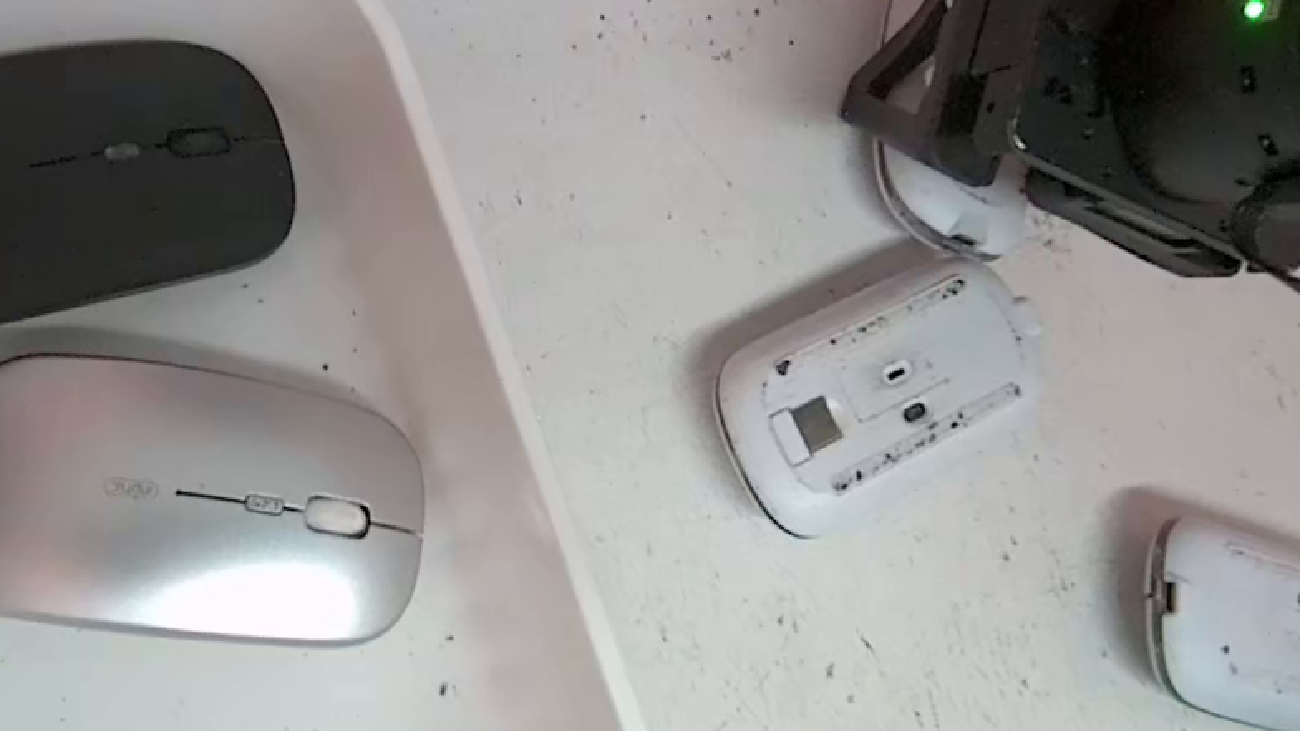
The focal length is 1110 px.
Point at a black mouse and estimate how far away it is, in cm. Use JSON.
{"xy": [19, 186], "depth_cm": 25.5}
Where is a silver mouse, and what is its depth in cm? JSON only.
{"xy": [141, 496], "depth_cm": 24.5}
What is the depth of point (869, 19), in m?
0.382
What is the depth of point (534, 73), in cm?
33.3
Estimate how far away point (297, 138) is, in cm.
29.4
